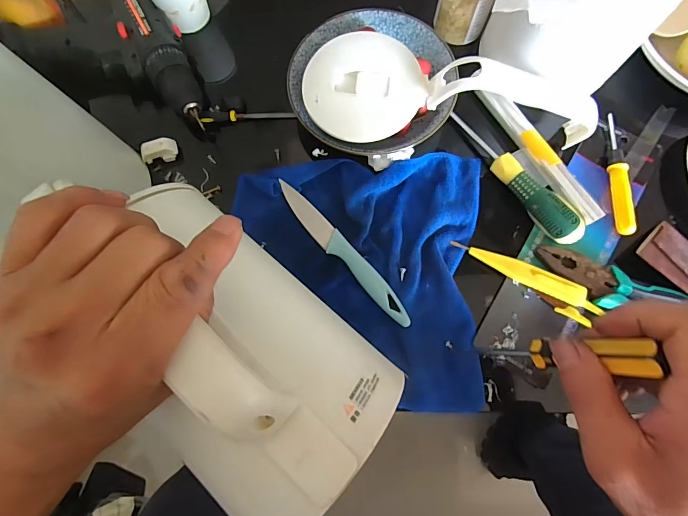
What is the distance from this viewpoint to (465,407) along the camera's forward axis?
13.86 inches

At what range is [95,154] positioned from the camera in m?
0.349

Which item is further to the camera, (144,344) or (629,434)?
(629,434)

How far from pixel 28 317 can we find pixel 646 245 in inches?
18.27

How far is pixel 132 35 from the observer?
39.7 centimetres

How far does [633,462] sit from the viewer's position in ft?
0.601

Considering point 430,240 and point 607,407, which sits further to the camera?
point 430,240

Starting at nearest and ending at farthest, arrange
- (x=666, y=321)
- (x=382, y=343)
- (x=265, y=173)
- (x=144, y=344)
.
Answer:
(x=144, y=344)
(x=666, y=321)
(x=382, y=343)
(x=265, y=173)

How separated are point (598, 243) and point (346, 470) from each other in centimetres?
33.3

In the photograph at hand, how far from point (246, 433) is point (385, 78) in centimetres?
32.5

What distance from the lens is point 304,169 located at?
1.348 feet

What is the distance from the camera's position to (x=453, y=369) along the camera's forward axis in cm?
35.8

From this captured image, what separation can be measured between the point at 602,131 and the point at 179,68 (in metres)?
0.468

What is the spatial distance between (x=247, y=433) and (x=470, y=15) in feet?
1.466

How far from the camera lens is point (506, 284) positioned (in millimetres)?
377

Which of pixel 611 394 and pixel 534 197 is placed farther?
pixel 534 197

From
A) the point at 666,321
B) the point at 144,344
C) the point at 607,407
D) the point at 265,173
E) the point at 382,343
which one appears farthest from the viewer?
the point at 265,173

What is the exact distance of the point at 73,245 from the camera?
154 millimetres

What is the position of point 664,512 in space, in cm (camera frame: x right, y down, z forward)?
(14.2, 11.2, 17.7)

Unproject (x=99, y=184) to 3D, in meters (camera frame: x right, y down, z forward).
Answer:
(-0.229, -0.069, 0.350)

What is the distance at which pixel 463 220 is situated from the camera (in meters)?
0.390

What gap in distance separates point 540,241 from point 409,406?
207mm

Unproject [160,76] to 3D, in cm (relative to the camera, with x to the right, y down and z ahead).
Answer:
(-19.6, -19.4, 39.3)
